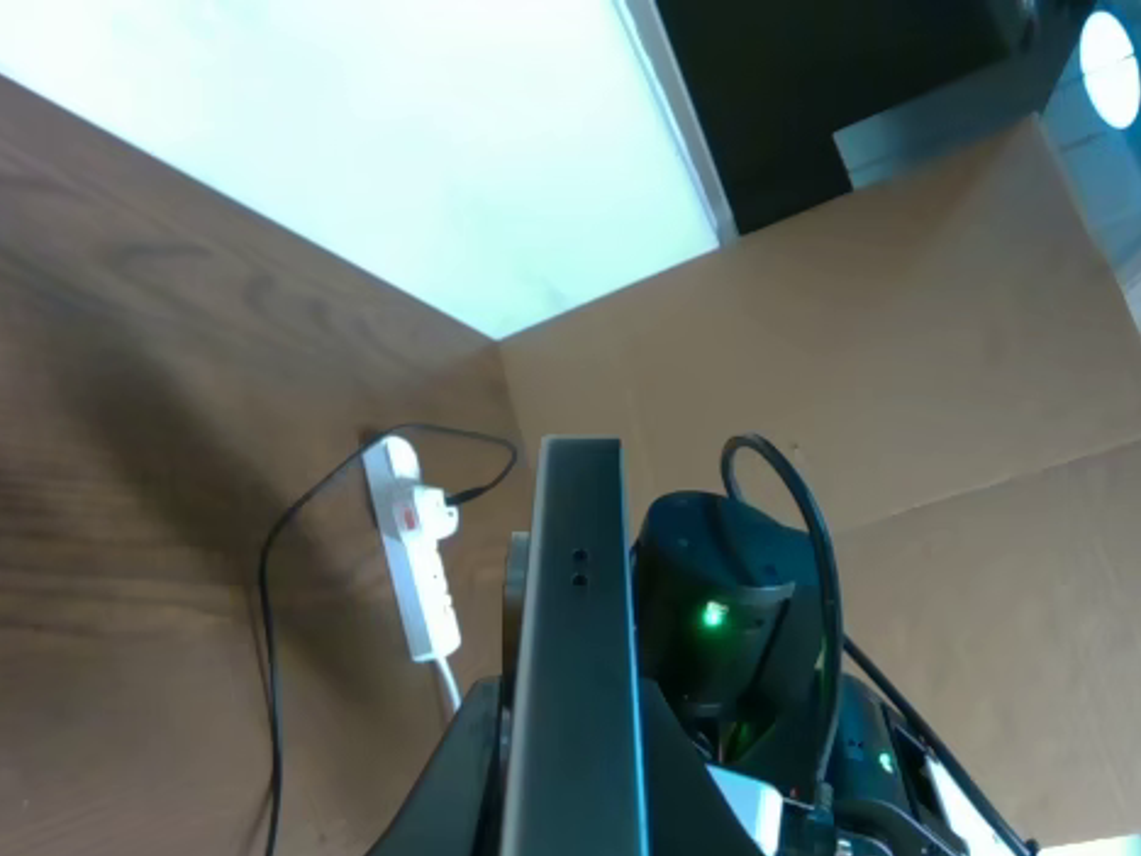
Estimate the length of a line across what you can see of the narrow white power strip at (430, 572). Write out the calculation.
Actual size: about 20.4 cm
Opposite edges: (397, 438), (451, 653)
Apparent size = sqrt((451 - 397)^2 + (653 - 438)^2) = 222 px
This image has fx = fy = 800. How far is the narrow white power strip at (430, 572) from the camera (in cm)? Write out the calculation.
Depth = focal length * actual size / apparent size = 800 * 20.4 / 222 = 73.5 cm
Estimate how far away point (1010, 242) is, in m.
0.928
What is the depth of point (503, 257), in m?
0.921
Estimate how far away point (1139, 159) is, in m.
2.735
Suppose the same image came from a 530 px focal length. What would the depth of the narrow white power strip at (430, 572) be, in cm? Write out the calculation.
Depth = focal length * actual size / apparent size = 530 * 20.4 / 222 = 48.7 cm
